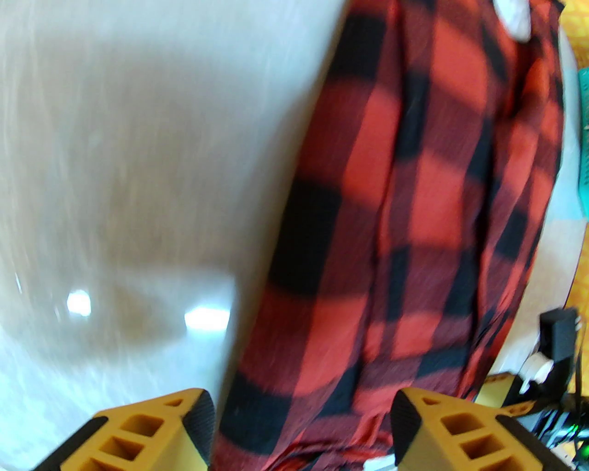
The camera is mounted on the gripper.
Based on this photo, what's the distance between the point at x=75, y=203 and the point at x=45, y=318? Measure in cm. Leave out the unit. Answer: 4.9
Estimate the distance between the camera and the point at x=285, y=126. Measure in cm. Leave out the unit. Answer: 10.9
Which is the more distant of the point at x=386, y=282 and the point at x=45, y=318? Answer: point at x=386, y=282
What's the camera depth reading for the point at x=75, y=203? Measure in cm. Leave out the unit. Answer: 8.3
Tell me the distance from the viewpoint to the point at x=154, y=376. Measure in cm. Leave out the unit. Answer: 11.2
